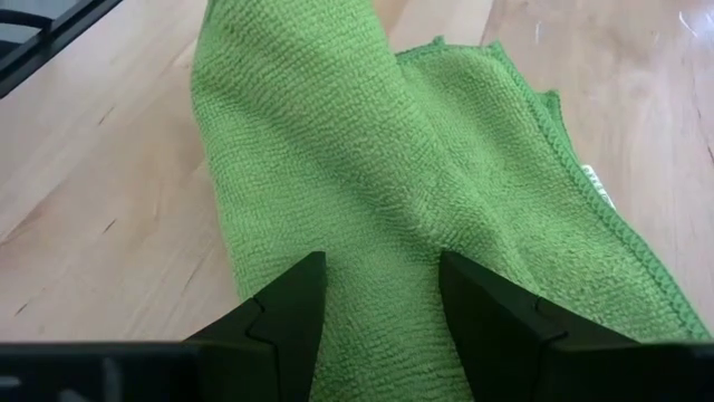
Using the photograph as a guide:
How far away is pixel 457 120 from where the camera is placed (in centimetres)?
14.4

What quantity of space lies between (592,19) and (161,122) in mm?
235

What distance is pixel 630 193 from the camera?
0.14 m

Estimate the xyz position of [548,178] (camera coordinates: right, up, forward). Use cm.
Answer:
(6.9, 0.9, 12.8)

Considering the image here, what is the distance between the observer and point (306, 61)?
0.11m

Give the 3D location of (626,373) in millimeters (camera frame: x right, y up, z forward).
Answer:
(33, -21, 44)

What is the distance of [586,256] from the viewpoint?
11.2cm

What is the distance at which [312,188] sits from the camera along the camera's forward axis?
4.72 inches

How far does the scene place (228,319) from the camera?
2.53 inches

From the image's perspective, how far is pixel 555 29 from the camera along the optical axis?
0.20 meters

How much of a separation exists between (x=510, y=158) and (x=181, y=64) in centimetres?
15.9

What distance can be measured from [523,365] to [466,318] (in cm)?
2.3

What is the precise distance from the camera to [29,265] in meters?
0.12

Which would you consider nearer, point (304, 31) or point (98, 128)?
point (304, 31)

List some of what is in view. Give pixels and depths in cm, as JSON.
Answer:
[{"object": "green towel", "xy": [379, 201], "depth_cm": 11.5}]

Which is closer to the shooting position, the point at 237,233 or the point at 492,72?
the point at 237,233

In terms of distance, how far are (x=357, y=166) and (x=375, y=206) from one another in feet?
0.04
